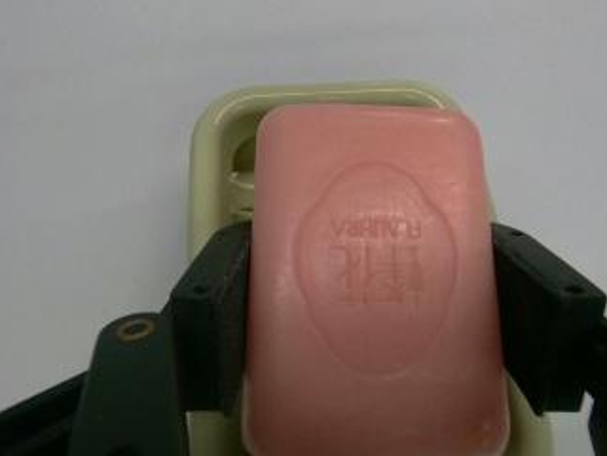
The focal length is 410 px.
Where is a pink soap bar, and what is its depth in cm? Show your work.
Position in the image: (374, 367)
Endpoints: (251, 280), (494, 280)
Span in pixels = 494 − 251 = 243 px
Actual span ≈ 4.8 cm
Distance = focal length × actual span ÷ span in pixels = 410 × 4.8 ÷ 243 = 8.1 cm
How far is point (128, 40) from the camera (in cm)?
17.1
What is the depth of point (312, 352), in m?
0.075
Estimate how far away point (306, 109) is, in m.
0.089
